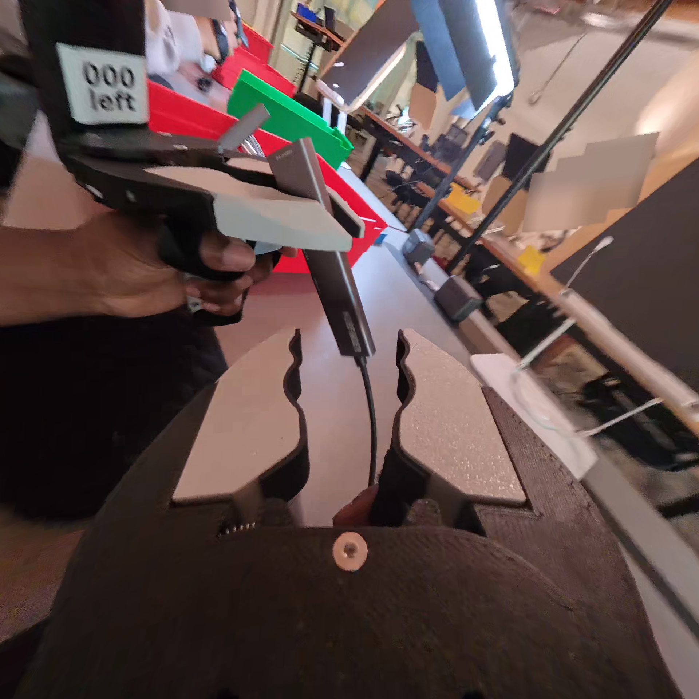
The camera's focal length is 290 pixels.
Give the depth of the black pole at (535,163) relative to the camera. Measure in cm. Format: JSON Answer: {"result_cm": 133.2}
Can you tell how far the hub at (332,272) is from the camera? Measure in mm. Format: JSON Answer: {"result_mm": 140}
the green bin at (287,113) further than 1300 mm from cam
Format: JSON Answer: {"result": false}
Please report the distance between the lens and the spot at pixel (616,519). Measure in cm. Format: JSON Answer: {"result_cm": 39.9}
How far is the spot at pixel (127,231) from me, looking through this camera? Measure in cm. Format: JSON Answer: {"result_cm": 15.2}
